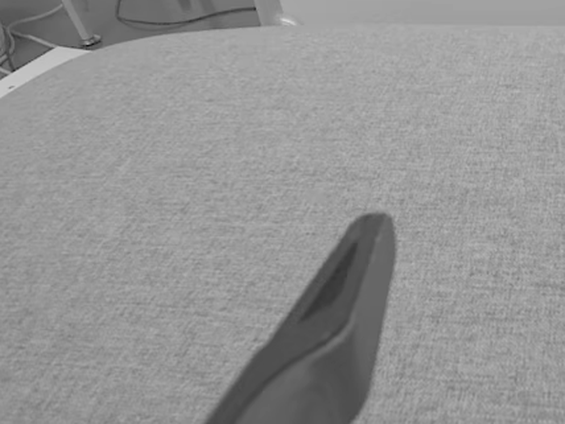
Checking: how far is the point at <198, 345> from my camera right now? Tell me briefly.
Approximately 20.6cm.
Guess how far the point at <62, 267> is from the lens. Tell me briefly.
Its depth is about 25.4cm.
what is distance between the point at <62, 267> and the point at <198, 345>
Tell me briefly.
7.2cm or so.
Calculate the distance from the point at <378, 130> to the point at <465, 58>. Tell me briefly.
Somewhere around 7.6cm.
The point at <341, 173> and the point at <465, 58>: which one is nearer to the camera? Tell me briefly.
The point at <341, 173> sits closer.
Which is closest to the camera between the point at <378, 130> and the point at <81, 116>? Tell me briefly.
The closer one is the point at <378, 130>.
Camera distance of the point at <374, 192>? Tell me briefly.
It's 23.5cm away.
